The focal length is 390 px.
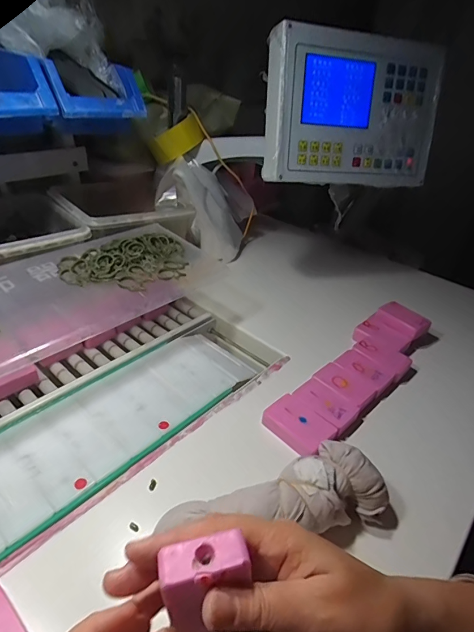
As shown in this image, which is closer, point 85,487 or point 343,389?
point 85,487

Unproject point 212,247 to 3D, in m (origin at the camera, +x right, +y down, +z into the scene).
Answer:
(-0.046, -0.129, 0.733)

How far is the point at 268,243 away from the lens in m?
0.905

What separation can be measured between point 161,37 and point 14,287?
86.3 cm

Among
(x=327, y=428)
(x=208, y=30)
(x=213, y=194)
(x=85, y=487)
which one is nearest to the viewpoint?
(x=85, y=487)

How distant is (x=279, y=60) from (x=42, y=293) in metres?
0.408

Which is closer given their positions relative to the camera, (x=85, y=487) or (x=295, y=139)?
(x=85, y=487)

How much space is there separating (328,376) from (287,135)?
0.320 meters

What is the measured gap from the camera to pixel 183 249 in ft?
1.777

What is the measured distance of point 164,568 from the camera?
0.603 ft

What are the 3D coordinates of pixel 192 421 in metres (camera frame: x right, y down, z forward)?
(-0.049, 0.115, 0.426)

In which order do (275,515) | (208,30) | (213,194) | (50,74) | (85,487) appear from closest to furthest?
(275,515) < (85,487) < (50,74) < (213,194) < (208,30)

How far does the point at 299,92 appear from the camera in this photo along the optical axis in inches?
19.71

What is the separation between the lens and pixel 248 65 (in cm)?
103.0

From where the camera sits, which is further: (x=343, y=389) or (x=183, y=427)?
(x=343, y=389)

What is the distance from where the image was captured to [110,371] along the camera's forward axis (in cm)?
47.3

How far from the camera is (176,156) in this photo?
2.164 ft

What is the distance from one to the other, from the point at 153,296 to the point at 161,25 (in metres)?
0.878

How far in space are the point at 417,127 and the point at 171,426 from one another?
1.745ft

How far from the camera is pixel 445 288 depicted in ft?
2.598

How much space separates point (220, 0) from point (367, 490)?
1.139m

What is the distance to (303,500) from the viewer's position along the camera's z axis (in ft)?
1.018

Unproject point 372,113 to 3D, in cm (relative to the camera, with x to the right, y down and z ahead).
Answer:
(18.9, -28.3, 54.3)
